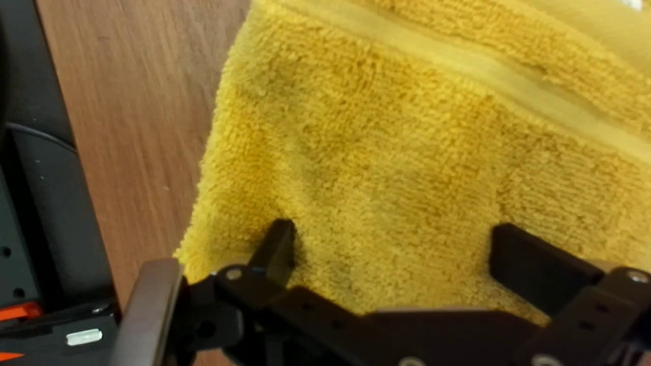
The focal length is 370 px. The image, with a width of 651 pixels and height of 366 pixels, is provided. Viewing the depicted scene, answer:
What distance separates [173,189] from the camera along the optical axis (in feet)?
0.531

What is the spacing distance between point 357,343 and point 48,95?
21.4 centimetres

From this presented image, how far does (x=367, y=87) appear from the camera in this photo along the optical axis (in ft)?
0.420

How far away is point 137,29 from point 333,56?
0.287ft

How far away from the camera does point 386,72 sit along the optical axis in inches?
4.99

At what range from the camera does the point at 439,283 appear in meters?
0.144

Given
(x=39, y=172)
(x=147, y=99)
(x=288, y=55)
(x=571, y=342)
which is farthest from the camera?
(x=39, y=172)

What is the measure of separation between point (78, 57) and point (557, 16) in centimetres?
18.3

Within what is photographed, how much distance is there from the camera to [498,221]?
0.139m

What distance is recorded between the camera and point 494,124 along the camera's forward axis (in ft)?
0.422

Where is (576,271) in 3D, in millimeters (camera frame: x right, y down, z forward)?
(75, 26, 112)

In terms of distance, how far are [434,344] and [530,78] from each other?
0.096 meters

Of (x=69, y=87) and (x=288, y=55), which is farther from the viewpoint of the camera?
(x=69, y=87)

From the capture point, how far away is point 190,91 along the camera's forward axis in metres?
0.156

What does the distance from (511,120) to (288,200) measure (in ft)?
0.274

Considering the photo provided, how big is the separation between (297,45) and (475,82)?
61mm

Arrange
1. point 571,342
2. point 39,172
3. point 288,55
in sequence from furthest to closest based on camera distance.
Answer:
point 39,172
point 288,55
point 571,342

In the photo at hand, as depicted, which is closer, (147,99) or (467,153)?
(467,153)

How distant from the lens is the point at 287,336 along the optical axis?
0.285 feet

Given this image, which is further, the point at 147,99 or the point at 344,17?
the point at 147,99

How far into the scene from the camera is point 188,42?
15.3cm

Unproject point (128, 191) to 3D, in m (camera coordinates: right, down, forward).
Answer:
(-0.087, 0.003, 0.163)

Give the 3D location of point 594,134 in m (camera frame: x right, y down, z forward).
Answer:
(0.091, -0.017, 0.128)
